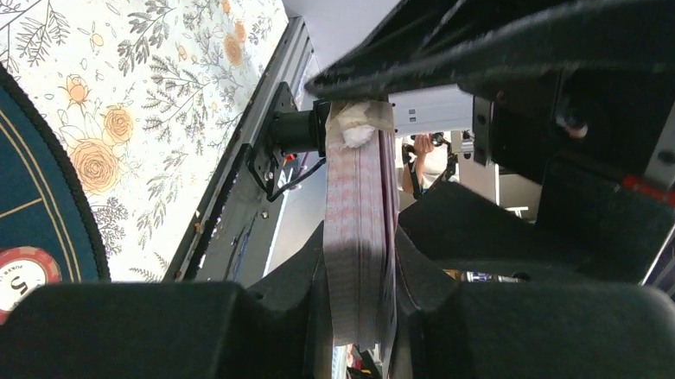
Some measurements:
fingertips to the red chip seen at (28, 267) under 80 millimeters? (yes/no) No
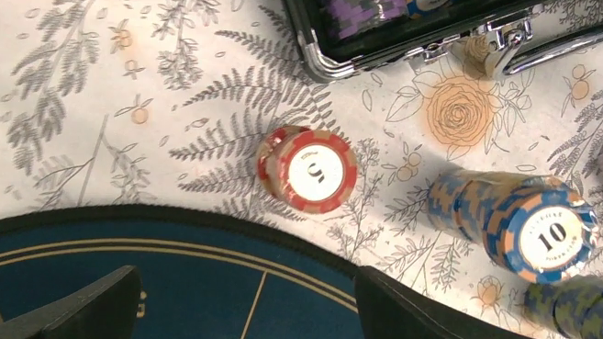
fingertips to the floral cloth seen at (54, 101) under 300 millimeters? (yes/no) Yes
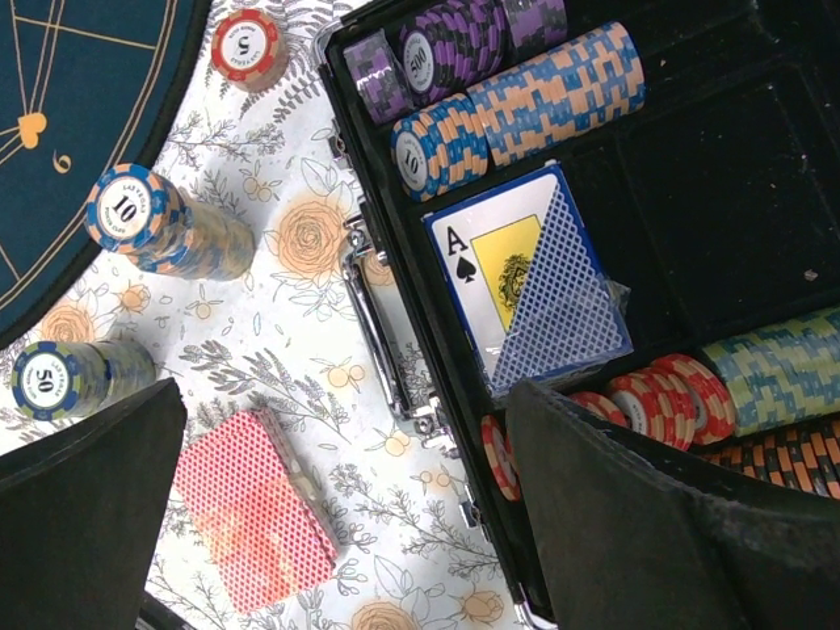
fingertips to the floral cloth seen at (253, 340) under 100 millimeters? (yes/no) No
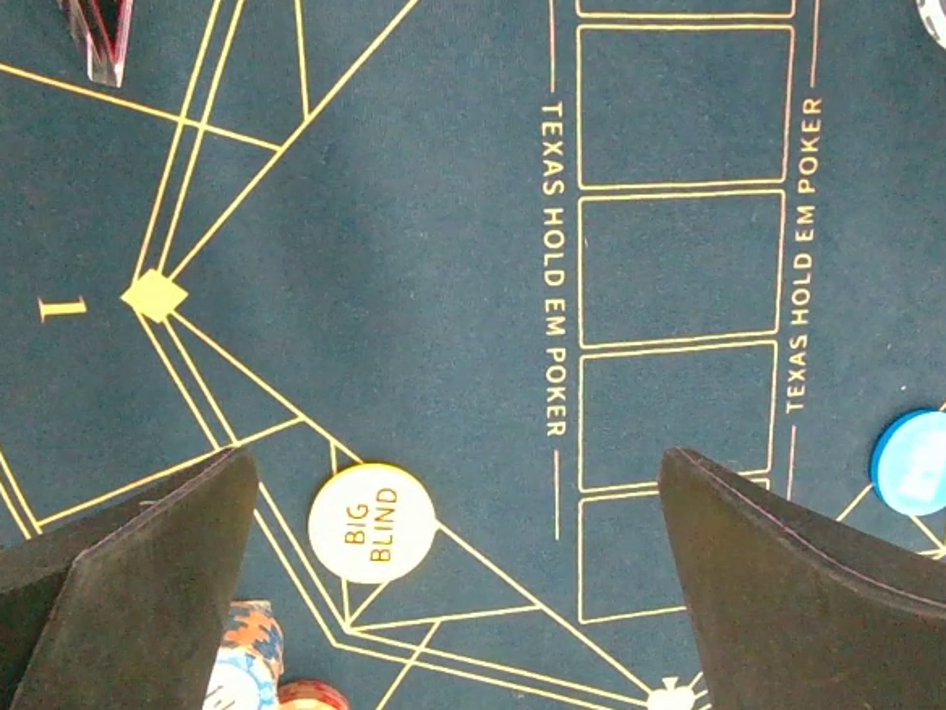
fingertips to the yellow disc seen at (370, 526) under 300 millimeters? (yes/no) Yes
